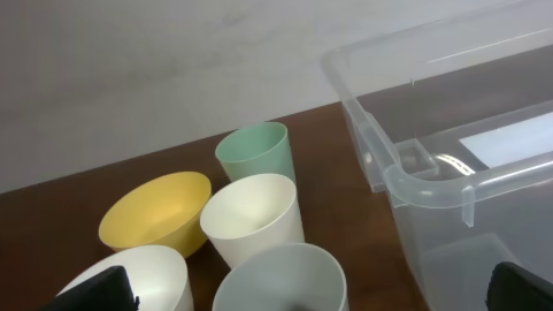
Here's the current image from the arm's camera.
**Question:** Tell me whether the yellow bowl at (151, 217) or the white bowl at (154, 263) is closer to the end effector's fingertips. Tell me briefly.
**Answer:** Looks like the white bowl.

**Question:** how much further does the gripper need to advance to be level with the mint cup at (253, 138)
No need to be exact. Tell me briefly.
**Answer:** Approximately 30cm.

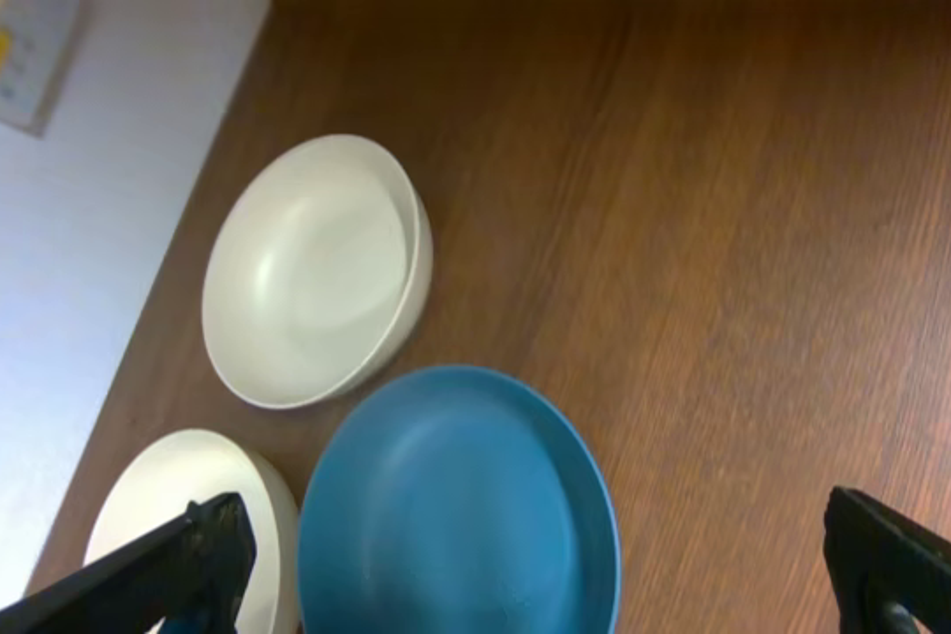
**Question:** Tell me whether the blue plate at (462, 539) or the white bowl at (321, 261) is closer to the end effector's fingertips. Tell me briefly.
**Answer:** Looks like the blue plate.

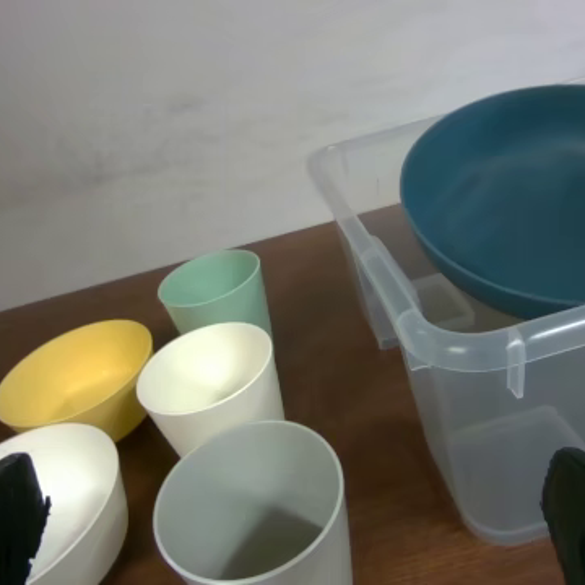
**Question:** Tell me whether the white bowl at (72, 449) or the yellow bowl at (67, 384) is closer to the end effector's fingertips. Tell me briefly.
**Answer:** Looks like the white bowl.

